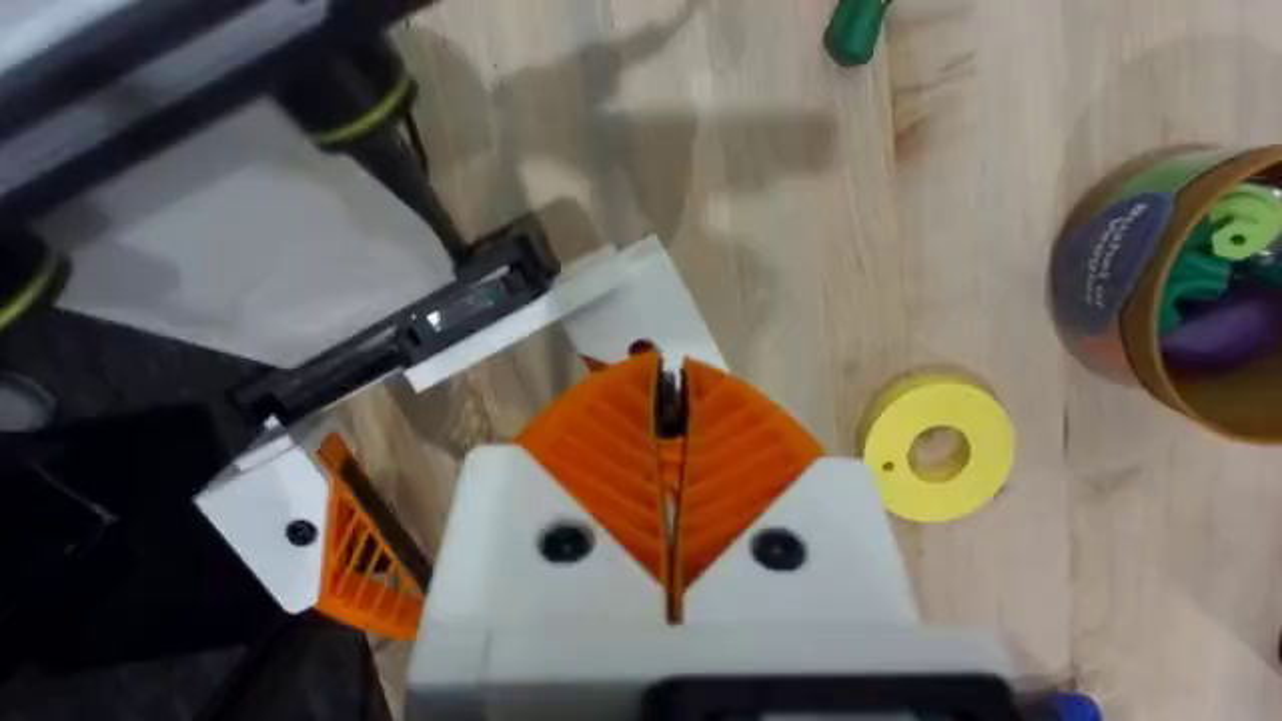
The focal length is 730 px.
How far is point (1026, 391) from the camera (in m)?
0.433
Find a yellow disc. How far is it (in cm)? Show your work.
Pixel: (928, 401)
Edges: (906, 376), (971, 512)
Span in pixels = √((971 − 906)² + (512 − 376)²) = 151 px
Real span ≈ 9.3 cm
Distance = focal length × real span ÷ span in pixels = 730 × 9.3 ÷ 151 = 45.0 cm
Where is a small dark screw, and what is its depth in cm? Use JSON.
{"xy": [776, 543], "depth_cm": 13.3}
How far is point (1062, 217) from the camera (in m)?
0.405
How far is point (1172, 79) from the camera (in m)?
0.388
